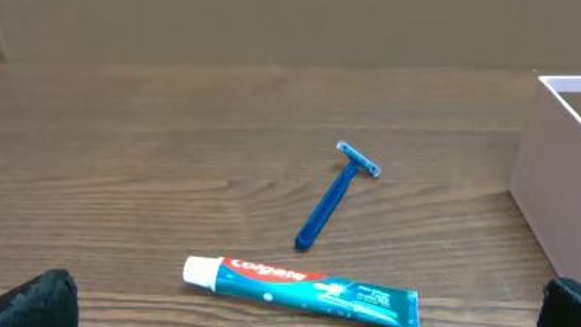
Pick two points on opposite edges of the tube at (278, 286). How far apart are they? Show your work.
Physical size ≈ 14.2 cm
Edge pixels: (185, 270), (417, 312)
Size in the image = sqrt((417 - 185)^2 + (312 - 270)^2) = 236 px
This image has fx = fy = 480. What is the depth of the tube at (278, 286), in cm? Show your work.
Distance from the camera = focal length * physical size / size in the image = 480 * 14.2 / 236 = 28.9 cm
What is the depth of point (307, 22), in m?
0.588
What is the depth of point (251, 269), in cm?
29.0
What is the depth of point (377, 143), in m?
0.454
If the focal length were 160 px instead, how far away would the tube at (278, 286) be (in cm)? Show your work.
Distance from the camera = focal length * physical size / size in the image = 160 * 14.2 / 236 = 9.6 cm
